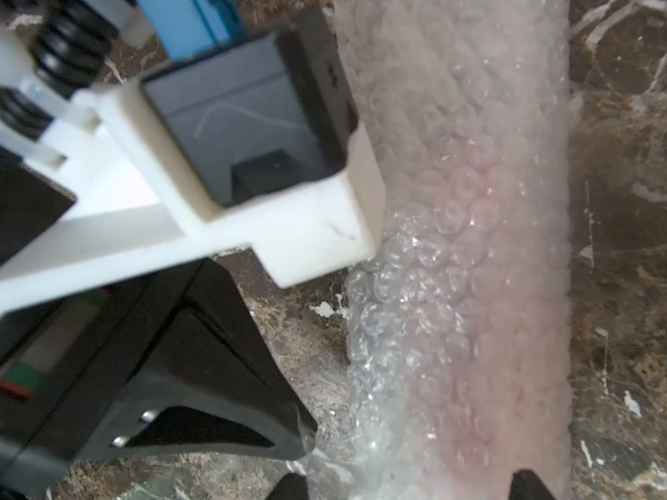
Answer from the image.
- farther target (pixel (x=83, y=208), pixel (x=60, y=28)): Pixel (x=83, y=208).
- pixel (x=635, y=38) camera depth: 14.2 centimeters.
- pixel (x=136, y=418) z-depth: 12.8 centimeters.
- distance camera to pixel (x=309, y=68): 7.0 centimeters.
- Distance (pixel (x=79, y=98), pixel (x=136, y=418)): 8.7 centimeters.
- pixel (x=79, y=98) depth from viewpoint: 8.5 centimeters.
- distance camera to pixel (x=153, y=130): 7.7 centimeters.
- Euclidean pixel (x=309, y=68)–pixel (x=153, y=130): 3.0 centimeters.
